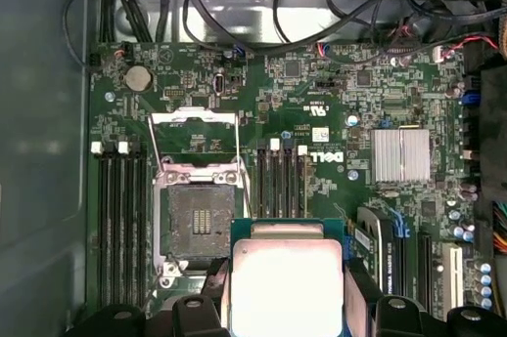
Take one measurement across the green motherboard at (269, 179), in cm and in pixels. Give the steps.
Physical size ≈ 30.0 cm
Opposite edges: (88, 176), (461, 183)
Size in pixels = √((461 - 88)² + (183 - 176)²) = 373 px
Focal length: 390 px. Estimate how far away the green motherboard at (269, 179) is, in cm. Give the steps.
Depth = focal length · physical size / size in pixels = 390 · 30.0 / 373 = 31.4 cm
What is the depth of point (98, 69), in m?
0.308
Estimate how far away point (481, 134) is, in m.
0.289
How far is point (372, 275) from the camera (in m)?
0.244
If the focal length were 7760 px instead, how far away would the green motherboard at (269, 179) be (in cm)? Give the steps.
Depth = focal length · physical size / size in pixels = 7760 · 30.0 / 373 = 624.1 cm
